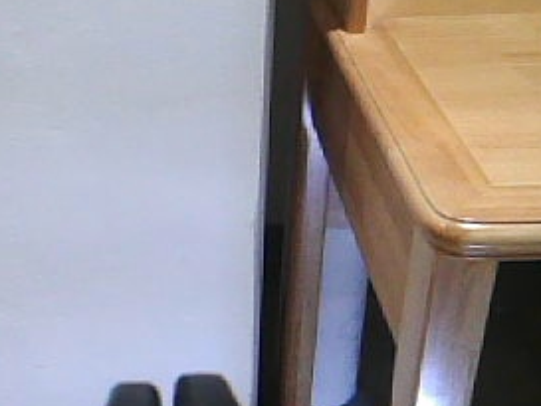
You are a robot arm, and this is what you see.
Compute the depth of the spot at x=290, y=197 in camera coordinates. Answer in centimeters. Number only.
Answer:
111.4
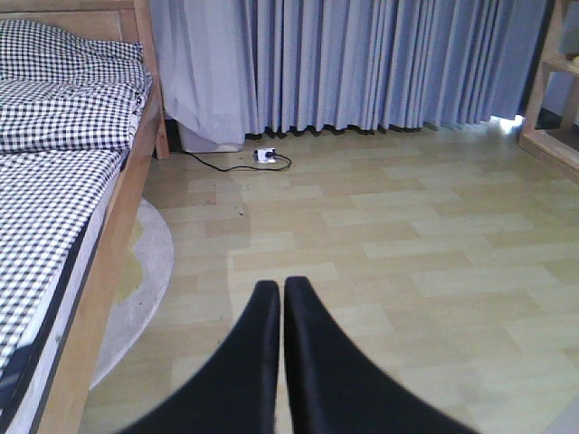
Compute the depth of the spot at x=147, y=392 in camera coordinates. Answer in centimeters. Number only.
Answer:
114.8
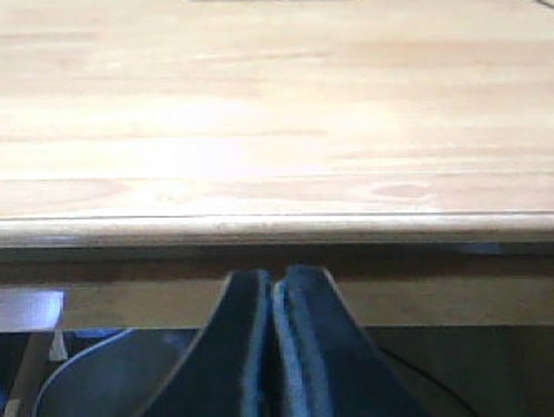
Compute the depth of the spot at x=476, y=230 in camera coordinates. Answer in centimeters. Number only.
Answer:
52.8
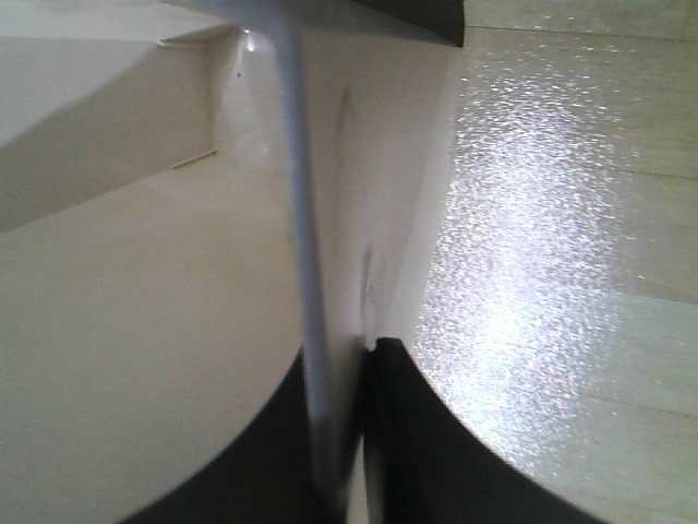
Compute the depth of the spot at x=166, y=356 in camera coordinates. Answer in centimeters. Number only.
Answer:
27.1
